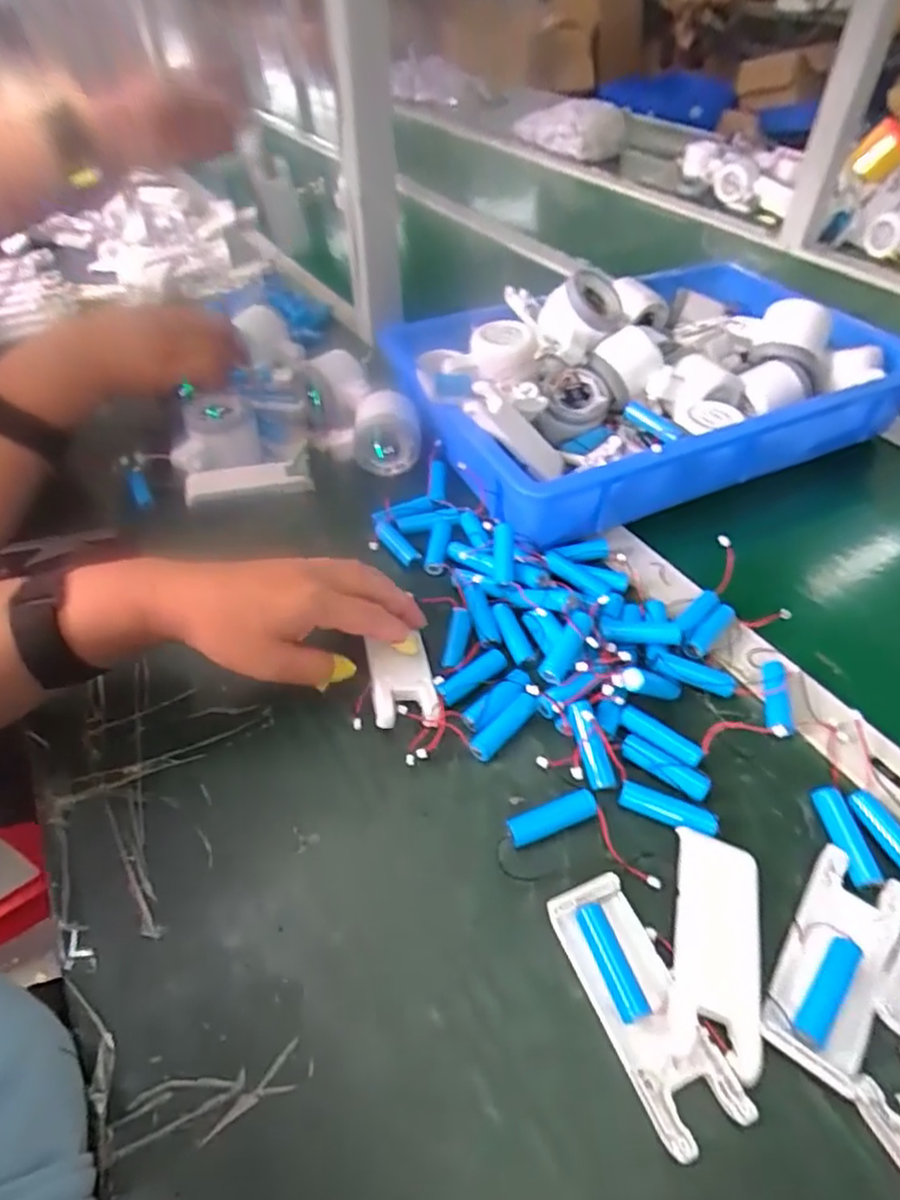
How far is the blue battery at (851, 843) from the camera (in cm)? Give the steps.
Edges: (820, 787), (872, 887)
Physical size: about 6.0 cm
Apparent size = sqrt((872 - 820)^2 + (887 - 787)^2) = 113 px
Focal length: about 660 px
Distance from the camera = focal length * physical size / apparent size = 660 * 6.0 / 113 = 35.0 cm
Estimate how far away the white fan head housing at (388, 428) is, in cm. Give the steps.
Edges: (387, 389), (387, 477)
Physical size: about 7.9 cm
Apparent size = 477 - 389 = 88 px
Distance from the camera = focal length * physical size / apparent size = 660 * 7.9 / 88 = 59.2 cm
